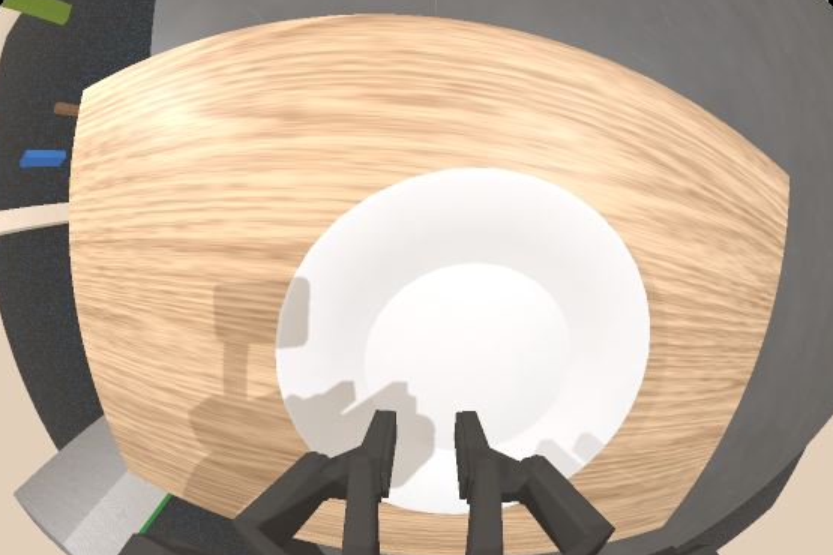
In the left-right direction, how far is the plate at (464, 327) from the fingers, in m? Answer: 0.02 metres to the right
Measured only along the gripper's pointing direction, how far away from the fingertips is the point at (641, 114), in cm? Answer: 7 centimetres
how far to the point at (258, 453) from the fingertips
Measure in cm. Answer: 17 centimetres
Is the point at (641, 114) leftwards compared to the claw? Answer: no
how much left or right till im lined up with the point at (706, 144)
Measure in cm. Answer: 19 centimetres to the right
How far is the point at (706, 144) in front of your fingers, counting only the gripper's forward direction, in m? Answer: 0.07 metres
